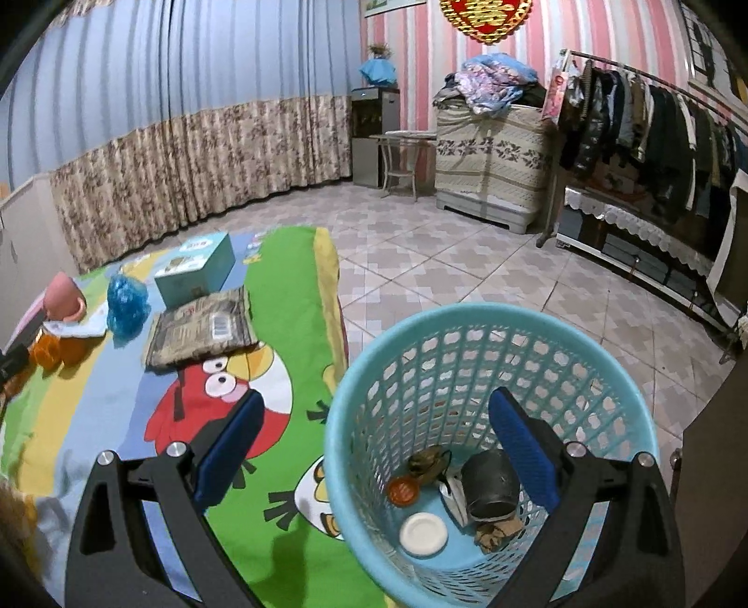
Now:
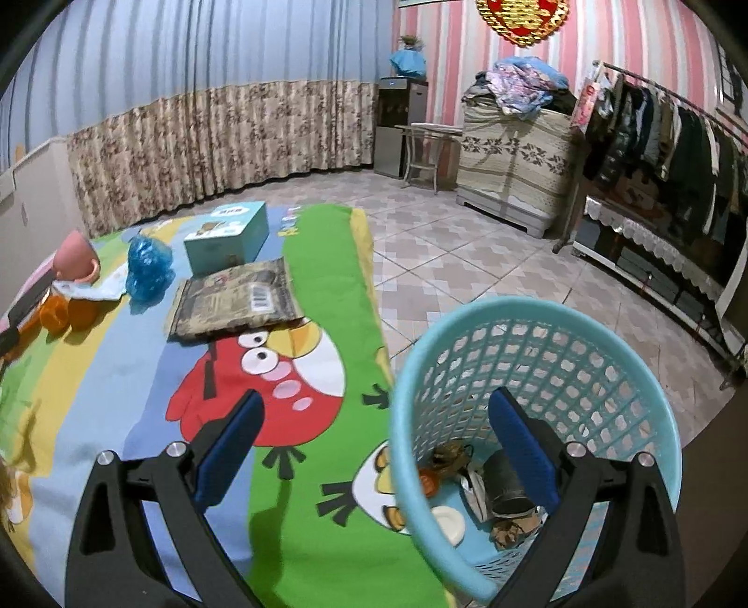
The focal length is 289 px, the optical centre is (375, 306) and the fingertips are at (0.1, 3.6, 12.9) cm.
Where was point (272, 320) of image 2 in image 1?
[230, 346]
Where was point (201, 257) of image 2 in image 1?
[170, 292]
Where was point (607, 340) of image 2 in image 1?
[570, 337]
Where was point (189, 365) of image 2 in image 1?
[162, 391]
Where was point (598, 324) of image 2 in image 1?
[559, 321]
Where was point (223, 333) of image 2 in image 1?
[189, 361]
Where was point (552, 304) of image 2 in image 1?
[507, 306]
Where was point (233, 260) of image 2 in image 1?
[198, 292]
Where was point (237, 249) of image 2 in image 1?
[201, 282]
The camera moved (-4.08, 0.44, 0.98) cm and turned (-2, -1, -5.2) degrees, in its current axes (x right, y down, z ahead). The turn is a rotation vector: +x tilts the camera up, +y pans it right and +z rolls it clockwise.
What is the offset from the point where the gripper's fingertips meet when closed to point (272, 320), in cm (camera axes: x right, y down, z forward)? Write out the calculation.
Match in image 1: (230, 346)
Lens distortion: too large to triangulate
Depth ≈ 21.4 cm
Right of the camera ≈ -8.0 cm
Down from the camera ≈ 1.0 cm
From the fingertips = (right, down, depth) - fingertips = (-8.0, 1.0, 21.4) - (0.1, 3.6, 12.9) = (-8.1, -2.6, 8.5) cm
Between the fingers? no
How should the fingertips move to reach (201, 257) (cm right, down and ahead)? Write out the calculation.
Match in image 1: (170, 292)
Lens distortion: too large to triangulate
Depth ≈ 26.3 cm
Right of the camera ≈ -18.4 cm
Down from the camera ≈ -5.3 cm
From the fingertips = (right, down, depth) - fingertips = (-18.4, -5.3, 26.3) - (0.1, 3.6, 12.9) = (-18.5, -8.9, 13.4) cm
Between the fingers? no
